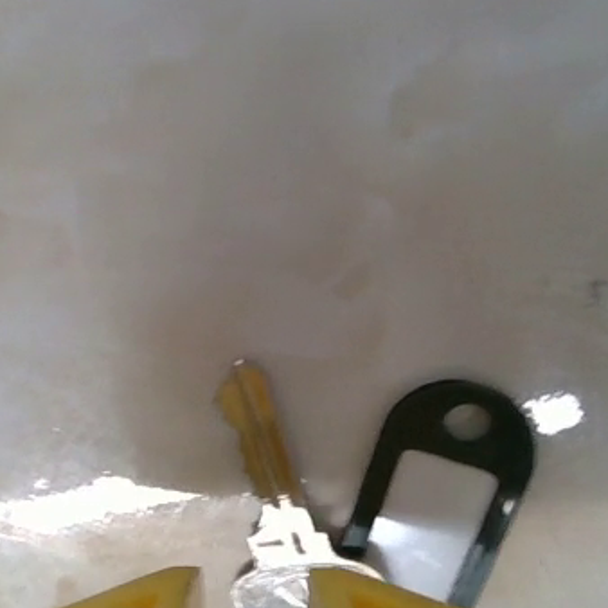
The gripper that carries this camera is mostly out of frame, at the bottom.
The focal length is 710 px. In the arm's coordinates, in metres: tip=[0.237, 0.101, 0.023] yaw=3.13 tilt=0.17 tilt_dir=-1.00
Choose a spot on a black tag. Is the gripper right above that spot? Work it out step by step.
Black tag: at (439, 470)
Spot straight below the gripper: (266, 527)
Offset right in the picture ≈ 0.026 m
Offset up in the picture ≈ 0.011 m
Picture right, in the arm's axes = (cos(yaw), sin(yaw)) = (cos(3.13), sin(3.13)) = (-1.000, 0.012)
Picture up, in the arm's axes = (-sin(yaw), cos(yaw)) = (-0.012, -1.000)
Move = offset right × picture right + offset up × picture up = 0.026 × (-1.000, 0.012) + 0.011 × (-0.012, -1.000) = (-0.026, -0.011) m
Goal = tip + move = (0.237, 0.101) + (-0.026, -0.011) = (0.211, 0.090) m
Distance to move = √((-0.026)² + (-0.011)²) = 0.028 m
Lined up (within 0.02 m)? 0.028 ≥ 0.02, so no
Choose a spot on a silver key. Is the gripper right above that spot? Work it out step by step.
Silver key: at (270, 443)
Spot straight below the gripper: (266, 527)
Offset right in the picture ≈ 0.001 m
Offset up in the picture ≈ 0.015 m
Picture right, in the arm's axes = (cos(yaw), sin(yaw)) = (cos(3.13), sin(3.13)) = (-1.000, 0.012)
Picture up, in the arm's axes = (-sin(yaw), cos(yaw)) = (-0.012, -1.000)
Move = offset right × picture right + offset up × picture up = 0.001 × (-1.000, 0.012) + 0.015 × (-0.012, -1.000) = (-0.001, -0.015) m
Goal = tip + move = (0.237, 0.101) + (-0.001, -0.015) = (0.236, 0.086) m
Distance to move = √((-0.001)² + (-0.015)²) = 0.015 m
Lined up (within 0.02 m)? 0.015 < 0.02, so yes
